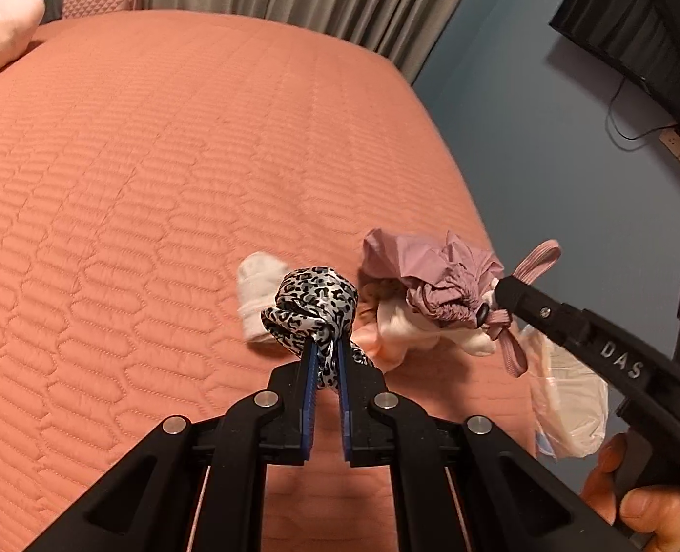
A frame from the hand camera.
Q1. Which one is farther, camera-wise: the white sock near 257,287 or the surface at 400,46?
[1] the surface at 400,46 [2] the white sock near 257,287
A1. 1

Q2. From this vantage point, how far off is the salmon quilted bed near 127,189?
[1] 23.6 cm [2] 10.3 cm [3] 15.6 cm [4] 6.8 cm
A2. 1

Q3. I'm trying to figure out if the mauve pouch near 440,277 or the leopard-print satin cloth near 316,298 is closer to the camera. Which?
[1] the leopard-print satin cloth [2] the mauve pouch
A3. 1

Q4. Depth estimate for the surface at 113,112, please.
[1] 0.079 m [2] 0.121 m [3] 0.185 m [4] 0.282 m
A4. 4

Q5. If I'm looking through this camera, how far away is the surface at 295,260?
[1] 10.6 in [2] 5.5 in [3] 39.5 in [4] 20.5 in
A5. 1

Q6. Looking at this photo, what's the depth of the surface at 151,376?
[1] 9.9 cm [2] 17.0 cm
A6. 2

